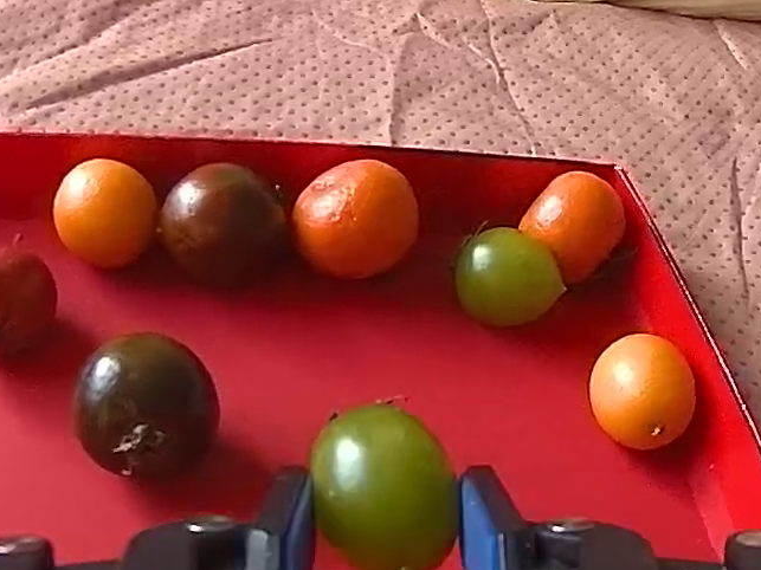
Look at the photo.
> If a sheet were pulled sideways across the picture so it covered the small dark red fruit near x=1, y=310 before the large orange fruit near x=356, y=220, which side would it come from, right or left?
left
> In top-left-origin pixel coordinates, would checking whether the y of the small dark red fruit near x=1, y=310 is below the y of the glossy green oval tomato near x=382, y=475 numerically return true?
yes
> Suppose the glossy green oval tomato near x=382, y=475 stays put and the small dark red fruit near x=1, y=310 gets nudged away from it. Seen from the camera, does the small dark red fruit near x=1, y=310 slide right or left?
left
> If the arm drove the camera straight at either of the glossy green oval tomato near x=382, y=475 or the large orange fruit near x=356, y=220 at the same speed, which would leave less time to stop before impact?
the glossy green oval tomato
